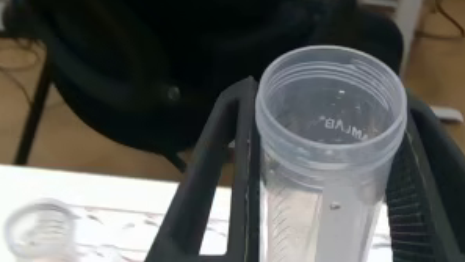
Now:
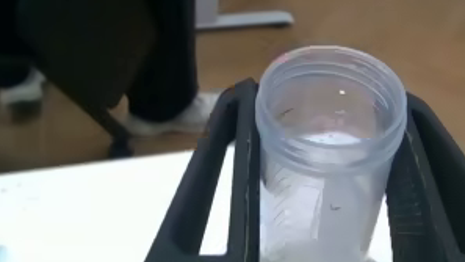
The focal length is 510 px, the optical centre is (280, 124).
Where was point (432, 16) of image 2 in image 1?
out of view
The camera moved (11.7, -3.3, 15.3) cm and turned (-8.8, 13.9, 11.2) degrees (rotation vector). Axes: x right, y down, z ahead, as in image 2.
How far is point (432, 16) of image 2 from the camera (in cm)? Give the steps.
Same point in image 1: out of view, so can't triangulate
Depth ≈ 186.1 cm
